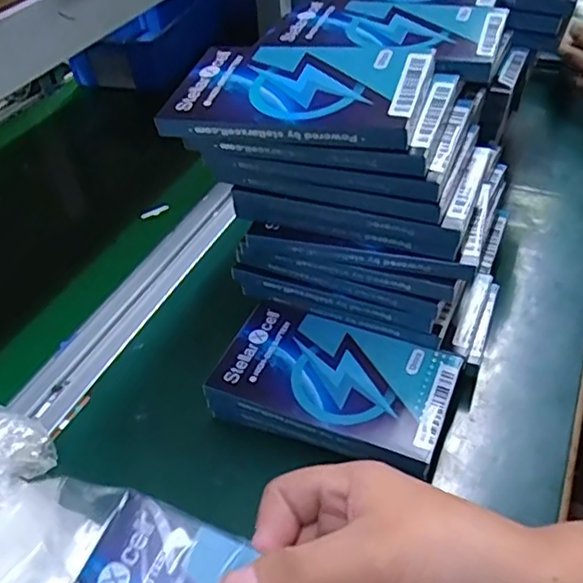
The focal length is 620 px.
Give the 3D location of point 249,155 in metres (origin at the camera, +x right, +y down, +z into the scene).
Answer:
(-0.022, -0.072, 0.332)

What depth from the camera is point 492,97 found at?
1.402 ft

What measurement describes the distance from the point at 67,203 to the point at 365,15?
2.004 ft

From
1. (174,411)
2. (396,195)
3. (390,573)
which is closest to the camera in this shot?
(390,573)

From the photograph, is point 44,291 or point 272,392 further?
point 44,291

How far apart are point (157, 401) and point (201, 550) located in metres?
0.176

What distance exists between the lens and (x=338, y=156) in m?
0.310

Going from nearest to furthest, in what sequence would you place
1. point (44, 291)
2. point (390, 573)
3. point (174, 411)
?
point (390, 573)
point (174, 411)
point (44, 291)

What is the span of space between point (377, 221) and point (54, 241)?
2.188 feet

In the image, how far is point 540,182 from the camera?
1.844ft

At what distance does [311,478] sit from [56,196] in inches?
28.28

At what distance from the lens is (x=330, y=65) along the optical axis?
0.333 meters

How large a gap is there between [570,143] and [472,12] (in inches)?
10.79

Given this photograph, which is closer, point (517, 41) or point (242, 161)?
point (242, 161)

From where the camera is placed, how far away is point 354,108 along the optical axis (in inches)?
11.95

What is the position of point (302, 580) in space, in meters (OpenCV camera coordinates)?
(0.004, 0.103, 0.222)

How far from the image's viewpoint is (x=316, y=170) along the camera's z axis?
0.326 metres

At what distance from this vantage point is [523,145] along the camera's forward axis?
597mm

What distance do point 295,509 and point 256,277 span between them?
172 millimetres

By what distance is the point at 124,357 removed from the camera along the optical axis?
1.436 ft

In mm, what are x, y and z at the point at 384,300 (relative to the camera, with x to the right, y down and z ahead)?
(55, 5, 368)

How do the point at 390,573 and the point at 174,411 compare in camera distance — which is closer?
the point at 390,573

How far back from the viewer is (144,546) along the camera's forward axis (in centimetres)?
24.1
